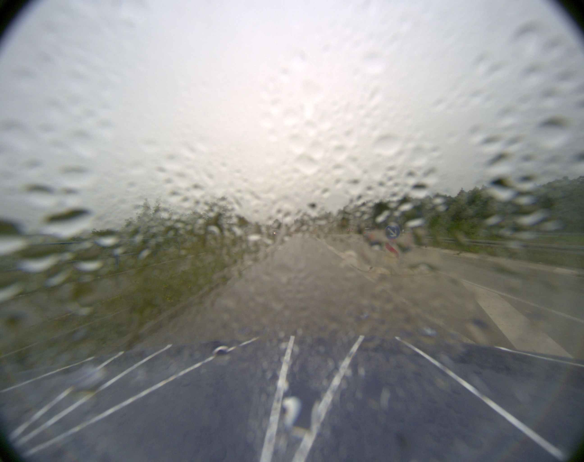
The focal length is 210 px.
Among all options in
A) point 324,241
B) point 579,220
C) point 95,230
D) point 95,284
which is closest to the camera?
point 95,284

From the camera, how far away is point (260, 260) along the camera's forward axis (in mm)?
11786

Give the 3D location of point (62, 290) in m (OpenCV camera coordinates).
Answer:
(-6.38, 1.58, 5.68)

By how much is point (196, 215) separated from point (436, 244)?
4389cm

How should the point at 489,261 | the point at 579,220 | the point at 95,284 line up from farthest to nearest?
the point at 579,220
the point at 489,261
the point at 95,284

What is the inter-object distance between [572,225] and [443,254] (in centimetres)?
6864

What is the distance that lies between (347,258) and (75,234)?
15.6 metres

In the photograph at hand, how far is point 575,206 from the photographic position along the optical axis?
48976mm

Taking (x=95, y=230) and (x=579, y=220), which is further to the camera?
(x=579, y=220)

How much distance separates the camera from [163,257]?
1033 centimetres

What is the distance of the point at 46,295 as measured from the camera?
5.39 m

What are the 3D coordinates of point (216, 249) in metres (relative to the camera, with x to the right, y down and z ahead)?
(-6.08, 1.26, 16.30)

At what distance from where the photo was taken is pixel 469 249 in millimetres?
12814

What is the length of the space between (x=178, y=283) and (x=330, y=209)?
2667 centimetres

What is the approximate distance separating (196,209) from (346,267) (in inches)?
1752

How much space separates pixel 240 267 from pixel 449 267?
30.2 feet

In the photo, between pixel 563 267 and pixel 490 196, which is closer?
pixel 563 267

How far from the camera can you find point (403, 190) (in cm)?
731

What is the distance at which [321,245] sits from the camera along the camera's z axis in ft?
70.8

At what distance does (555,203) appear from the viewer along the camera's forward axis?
49455 millimetres

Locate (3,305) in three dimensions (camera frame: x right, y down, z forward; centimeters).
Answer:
(-653, 163, 462)

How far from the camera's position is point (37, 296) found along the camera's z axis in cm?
526

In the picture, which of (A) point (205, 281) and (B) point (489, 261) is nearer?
(A) point (205, 281)
